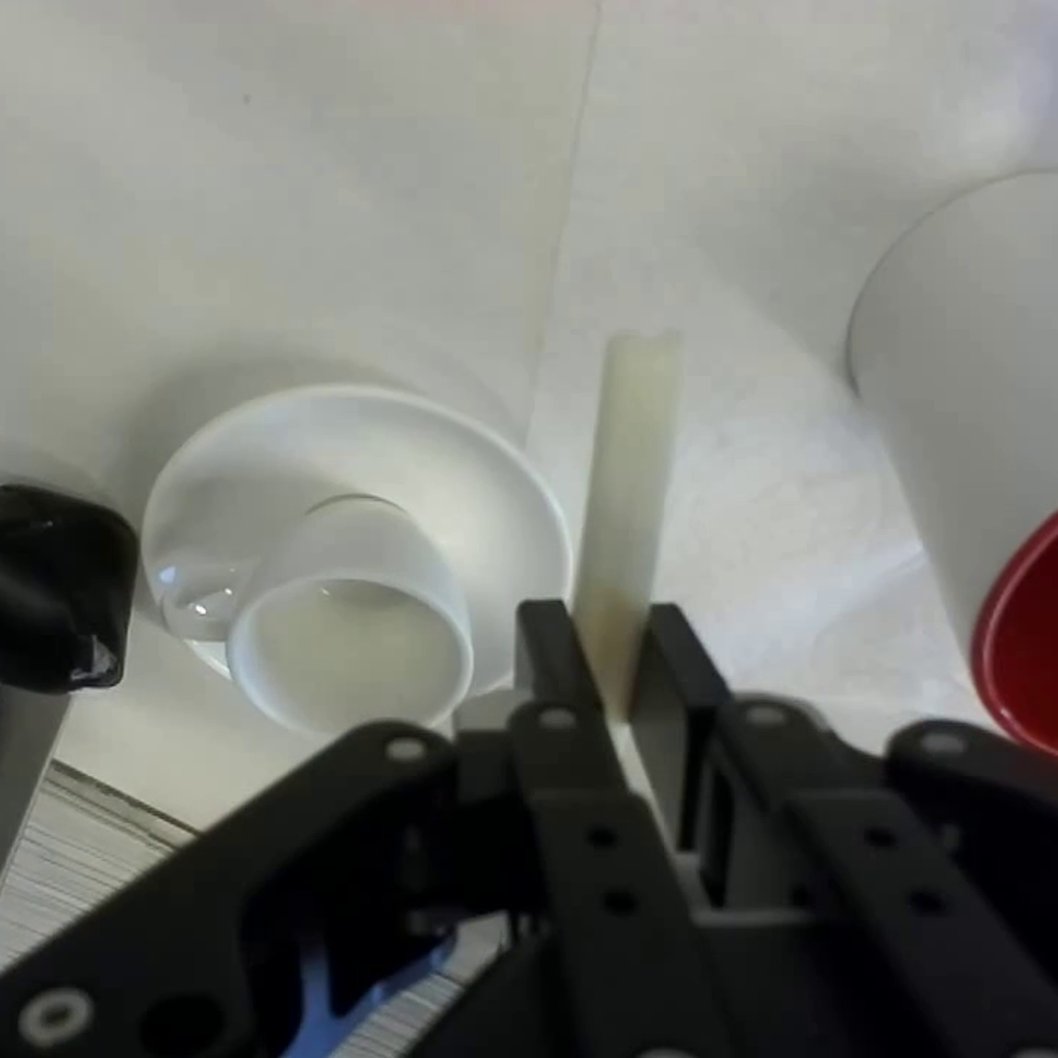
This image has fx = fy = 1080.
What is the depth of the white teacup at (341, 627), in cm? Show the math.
Actual size ≈ 6.2 cm
Edges: (230, 670), (458, 582)
Size in pixels = √((458 − 230)² + (670 − 582)²) = 244 px
Distance from the camera = focal length × actual size ÷ size in pixels = 1080 × 6.2 ÷ 244 = 27.4 cm
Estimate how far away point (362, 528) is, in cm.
27.5
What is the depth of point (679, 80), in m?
0.237
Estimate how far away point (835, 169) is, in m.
0.247
